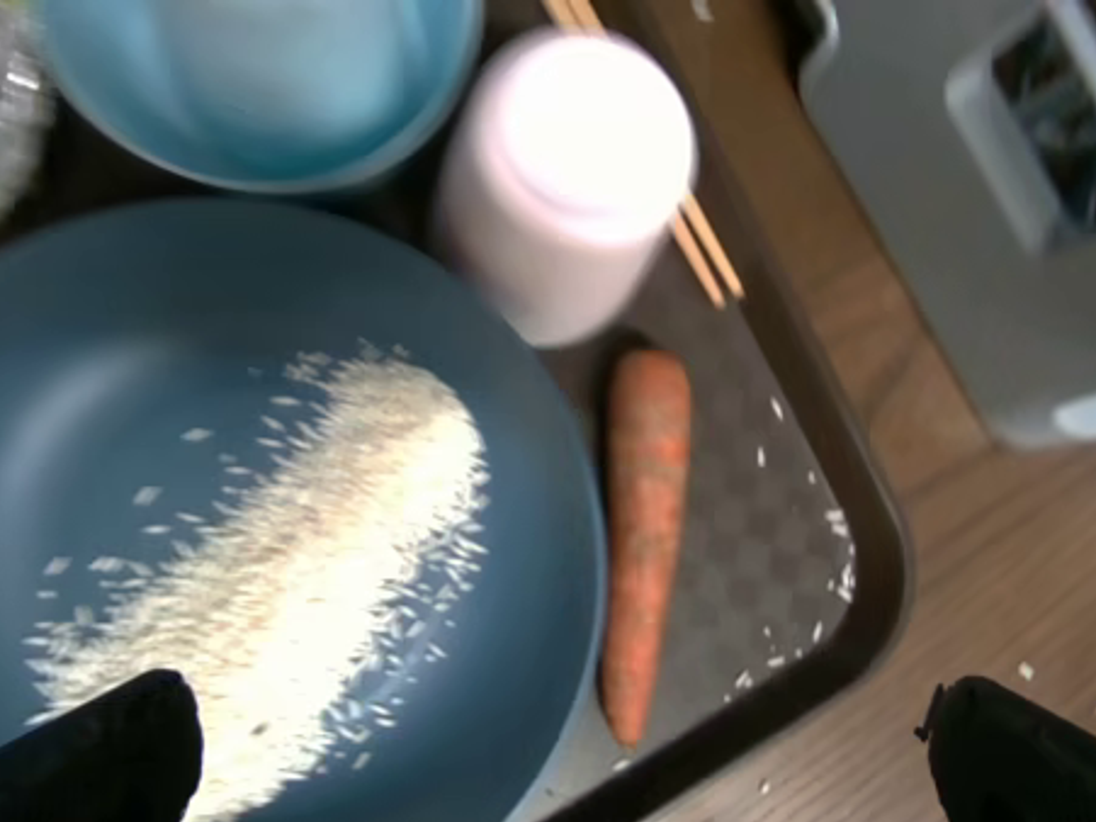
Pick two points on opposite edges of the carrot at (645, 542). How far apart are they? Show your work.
Real size ≈ 12.6 cm
Edge pixels: (640, 740), (651, 351)
Size in pixels = √((651 − 640)² + (740 − 351)²) = 389 px
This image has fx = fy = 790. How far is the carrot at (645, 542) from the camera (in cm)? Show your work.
Depth = focal length × real size / size in pixels = 790 × 12.6 / 389 = 25.6 cm
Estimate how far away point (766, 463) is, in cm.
28.4
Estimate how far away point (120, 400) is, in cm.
24.4
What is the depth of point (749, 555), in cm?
28.0
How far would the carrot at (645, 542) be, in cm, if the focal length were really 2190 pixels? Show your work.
Depth = focal length × real size / size in pixels = 2190 × 12.6 / 389 = 70.9 cm
